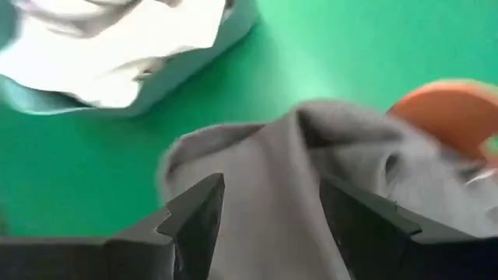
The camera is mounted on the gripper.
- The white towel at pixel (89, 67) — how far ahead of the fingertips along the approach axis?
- 161mm.
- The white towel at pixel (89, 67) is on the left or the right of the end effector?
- Left.
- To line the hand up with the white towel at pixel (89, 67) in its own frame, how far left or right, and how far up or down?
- Left: 173mm and up: 38mm.
